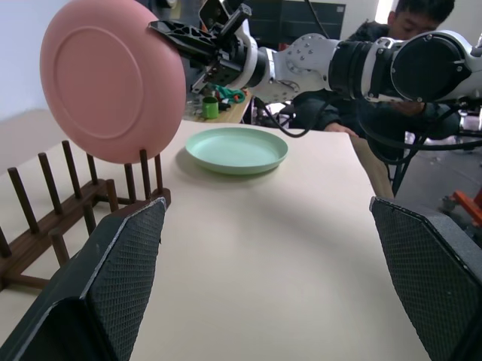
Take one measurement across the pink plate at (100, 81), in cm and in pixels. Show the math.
Real size ≈ 16.2 cm
Edge pixels: (41, 81), (184, 81)
Size in pixels = 184 − 41 = 143 px
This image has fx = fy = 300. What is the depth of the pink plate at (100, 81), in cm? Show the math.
Depth = focal length × real size / size in pixels = 300 × 16.2 / 143 = 34.0 cm
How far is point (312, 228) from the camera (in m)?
0.378
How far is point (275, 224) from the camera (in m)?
0.381
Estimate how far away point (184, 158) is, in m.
0.547
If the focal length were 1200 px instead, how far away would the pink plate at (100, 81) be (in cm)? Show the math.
Depth = focal length × real size / size in pixels = 1200 × 16.2 / 143 = 135.9 cm
